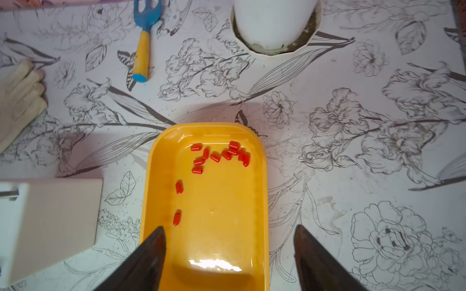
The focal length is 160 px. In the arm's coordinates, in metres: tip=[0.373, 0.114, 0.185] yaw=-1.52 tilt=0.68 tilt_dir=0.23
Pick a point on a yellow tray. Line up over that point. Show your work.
Yellow tray: pixel (217, 244)
Where the gripper would land: (244, 200)
Error right in the picture ≈ -0.043 m
Error up in the picture ≈ -0.064 m
Picture right, in the arm's axes = (cos(yaw), sin(yaw)) = (cos(-1.52), sin(-1.52)) = (0.051, -0.999)
Picture up, in the arm's axes = (-sin(yaw), cos(yaw)) = (0.999, 0.051)
Move = error right × picture right + error up × picture up = -0.043 × (0.051, -0.999) + (-0.064) × (0.999, 0.051) = (-0.066, 0.040) m
Target = tip + move = (0.373, 0.114) + (-0.066, 0.040) = (0.307, 0.154) m
Length of the move = √((-0.066)² + 0.040²) = 0.077 m
Already lined up (within 0.02 m)? 0.077 ≥ 0.02, so no
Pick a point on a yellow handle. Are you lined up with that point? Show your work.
Yellow handle: pixel (141, 61)
Where the gripper would land: (244, 200)
Error right in the picture ≈ -0.192 m
Error up in the picture ≈ 0.235 m
Picture right, in the arm's axes = (cos(yaw), sin(yaw)) = (cos(-1.52), sin(-1.52)) = (0.051, -0.999)
Picture up, in the arm's axes = (-sin(yaw), cos(yaw)) = (0.999, 0.051)
Move = error right × picture right + error up × picture up = -0.192 × (0.051, -0.999) + 0.235 × (0.999, 0.051) = (0.225, 0.204) m
Target = tip + move = (0.373, 0.114) + (0.225, 0.204) = (0.598, 0.318) m
Length of the move = √(0.225² + 0.204²) = 0.304 m
Lined up (within 0.02 m)? 0.304 ≥ 0.02, so no
